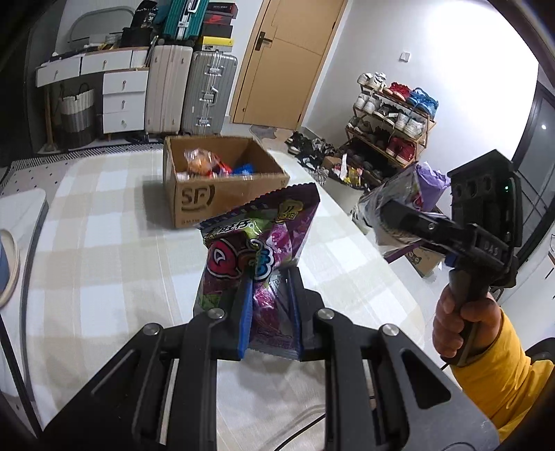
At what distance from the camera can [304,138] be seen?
210.3cm

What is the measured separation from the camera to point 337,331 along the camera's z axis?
6.8 cm

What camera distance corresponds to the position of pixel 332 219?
1.754 ft

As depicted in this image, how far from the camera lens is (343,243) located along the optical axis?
1.559ft

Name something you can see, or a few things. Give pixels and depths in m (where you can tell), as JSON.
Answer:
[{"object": "sleeve", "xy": [503, 375]}, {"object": "purple snack packet", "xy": [260, 250], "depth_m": 0.111}, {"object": "cardboard box", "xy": [222, 198], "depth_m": 0.362}]

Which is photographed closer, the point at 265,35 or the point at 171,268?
the point at 171,268

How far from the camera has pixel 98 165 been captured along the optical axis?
42.2cm

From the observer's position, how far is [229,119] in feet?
7.133

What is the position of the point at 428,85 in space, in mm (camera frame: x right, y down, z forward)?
(1395, -1164, 1216)

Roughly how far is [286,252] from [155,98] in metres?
1.688

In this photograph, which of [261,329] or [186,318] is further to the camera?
[186,318]

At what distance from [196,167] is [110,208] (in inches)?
8.19

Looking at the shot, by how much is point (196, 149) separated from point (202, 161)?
8.5 centimetres

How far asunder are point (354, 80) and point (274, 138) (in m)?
1.144

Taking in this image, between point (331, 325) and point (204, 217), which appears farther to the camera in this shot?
point (204, 217)

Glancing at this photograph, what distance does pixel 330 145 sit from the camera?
209.8 centimetres

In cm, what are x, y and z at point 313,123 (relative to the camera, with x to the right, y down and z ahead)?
(55.1, -120.2, 251.9)

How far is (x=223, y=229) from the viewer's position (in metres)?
0.132
